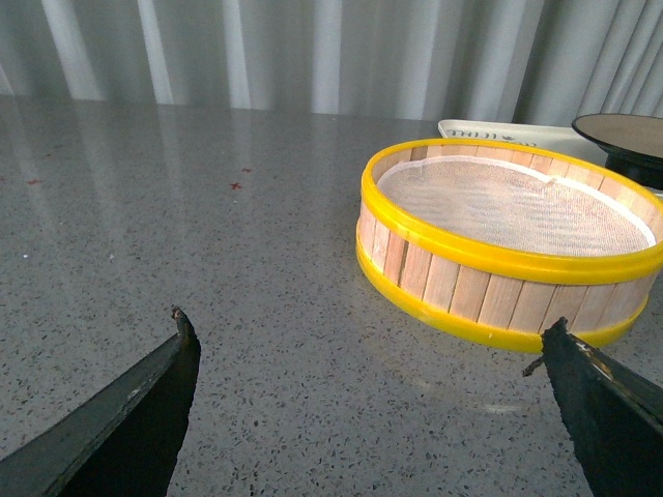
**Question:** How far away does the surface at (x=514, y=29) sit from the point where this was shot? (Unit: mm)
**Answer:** Approx. 624 mm.

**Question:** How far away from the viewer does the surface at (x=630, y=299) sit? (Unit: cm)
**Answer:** Approx. 24.4 cm.

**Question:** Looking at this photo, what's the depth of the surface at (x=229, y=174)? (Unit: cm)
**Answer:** Approx. 47.1 cm.

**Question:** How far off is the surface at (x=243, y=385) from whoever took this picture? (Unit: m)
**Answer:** Approx. 0.217 m.

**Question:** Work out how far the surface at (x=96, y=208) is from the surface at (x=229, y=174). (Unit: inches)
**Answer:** Approx. 5.7 in.

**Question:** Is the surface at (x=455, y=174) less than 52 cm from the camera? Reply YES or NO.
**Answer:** YES.

